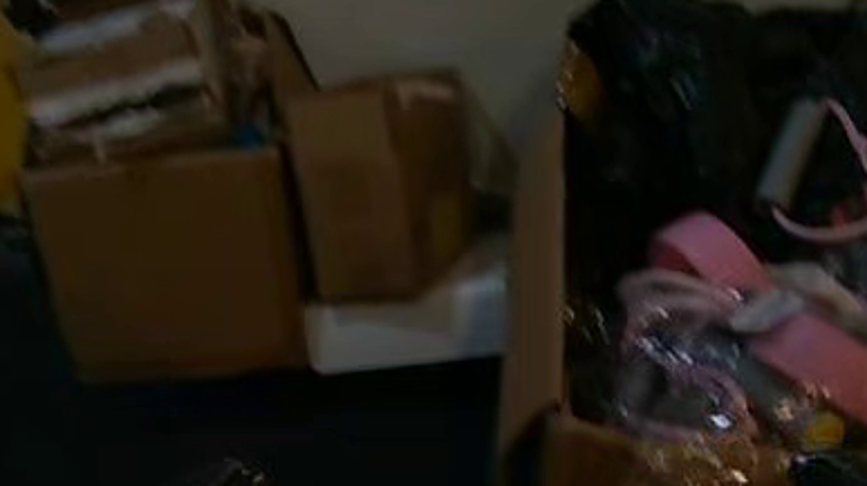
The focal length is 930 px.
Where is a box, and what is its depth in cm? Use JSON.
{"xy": [379, 146], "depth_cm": 93.1}
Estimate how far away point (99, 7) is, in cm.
101.6
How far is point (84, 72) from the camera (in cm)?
92.5
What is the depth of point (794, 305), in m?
0.610
